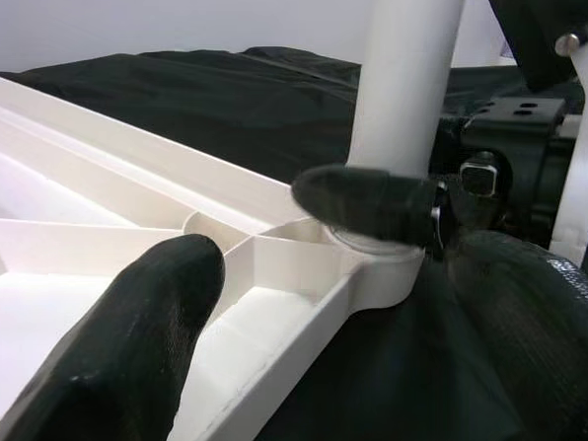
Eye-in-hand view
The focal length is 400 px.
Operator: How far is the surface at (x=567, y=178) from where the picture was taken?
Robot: 4.4 in.
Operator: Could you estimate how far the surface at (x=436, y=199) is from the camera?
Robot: 5.1 in.
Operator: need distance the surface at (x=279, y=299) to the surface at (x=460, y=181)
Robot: 3.8 in.
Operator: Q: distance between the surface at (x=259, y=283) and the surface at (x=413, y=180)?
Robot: 3.6 in.
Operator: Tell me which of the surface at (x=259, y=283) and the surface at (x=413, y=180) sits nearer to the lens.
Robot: The surface at (x=413, y=180).
